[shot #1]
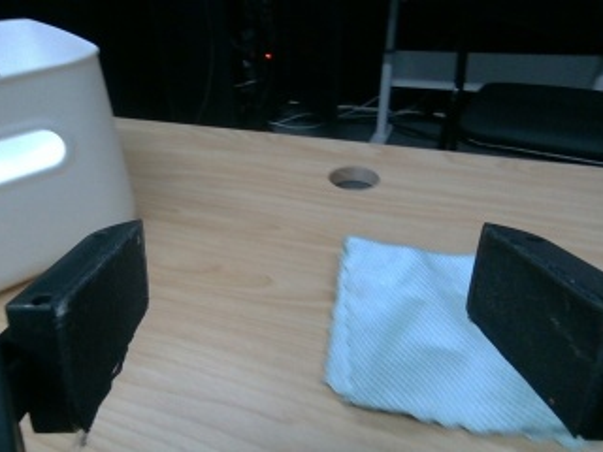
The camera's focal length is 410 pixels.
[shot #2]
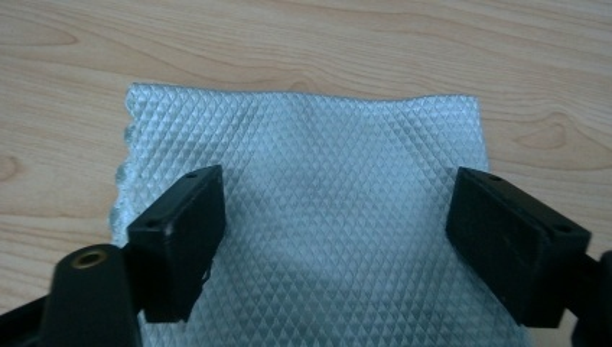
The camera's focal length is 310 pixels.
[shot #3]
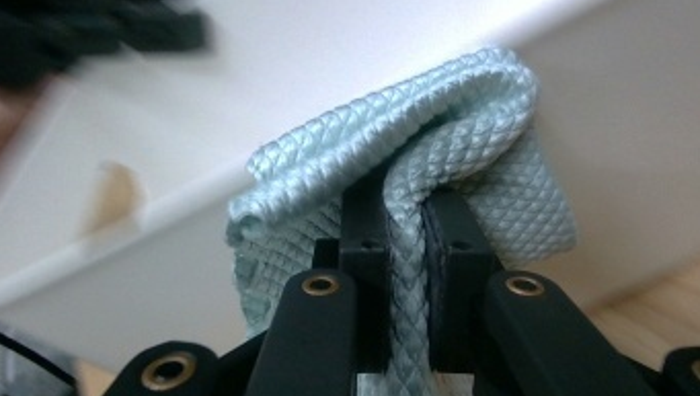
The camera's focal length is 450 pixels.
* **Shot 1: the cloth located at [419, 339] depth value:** 24.3cm
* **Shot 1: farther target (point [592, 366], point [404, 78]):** point [404, 78]
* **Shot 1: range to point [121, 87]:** 158.3cm
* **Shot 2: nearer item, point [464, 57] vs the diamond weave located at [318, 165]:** the diamond weave located at [318, 165]
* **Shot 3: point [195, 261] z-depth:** 10.7cm
